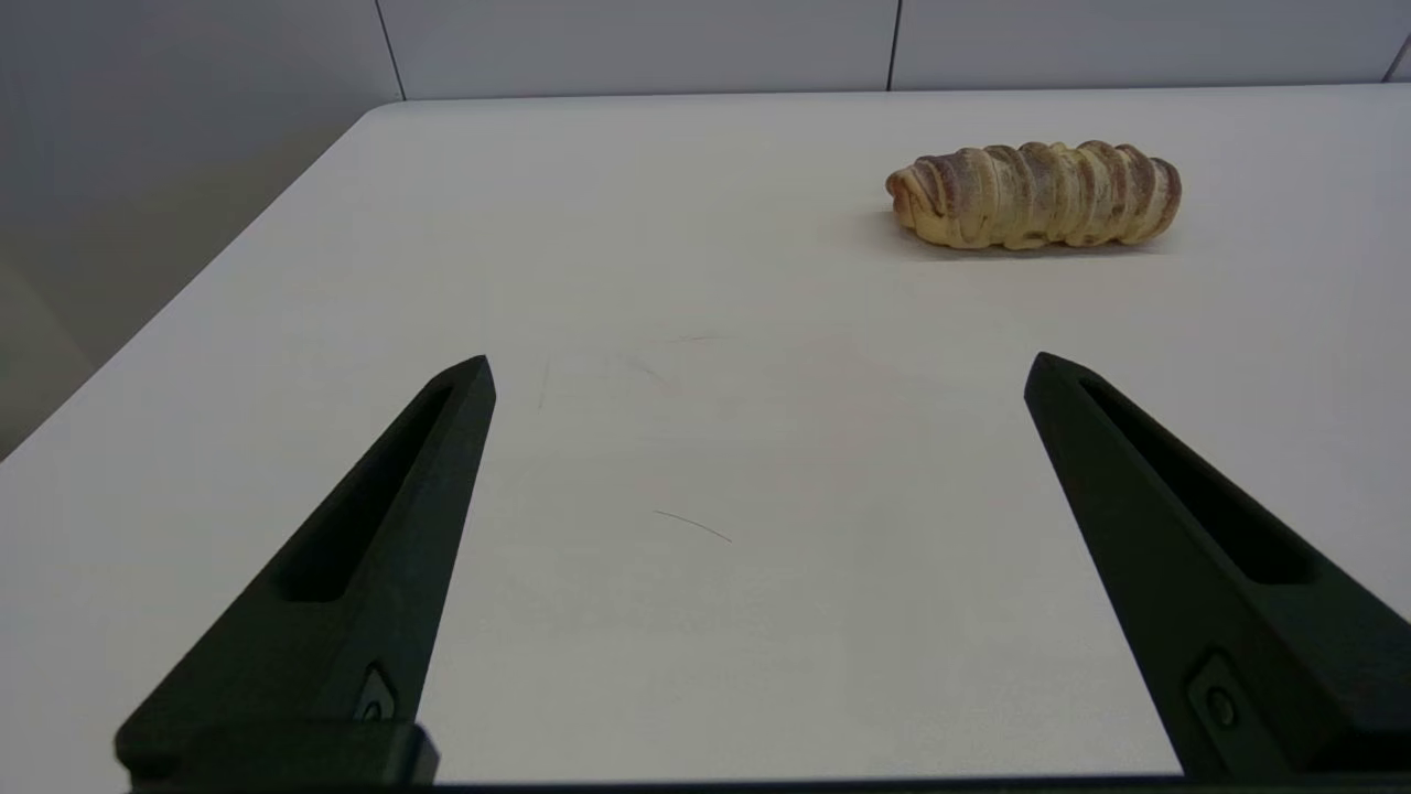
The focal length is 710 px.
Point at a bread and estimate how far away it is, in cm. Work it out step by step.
Position in the image: (1041, 194)
Edges: (893, 201), (1180, 189)
Size in pixels = sqrt((1180 - 893)^2 + (201 - 189)^2) = 287 px
Physical size: about 14.9 cm
Distance from the camera = focal length * physical size / size in pixels = 710 * 14.9 / 287 = 36.9 cm
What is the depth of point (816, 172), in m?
0.47
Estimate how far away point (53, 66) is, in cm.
56.7
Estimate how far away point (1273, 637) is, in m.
0.07
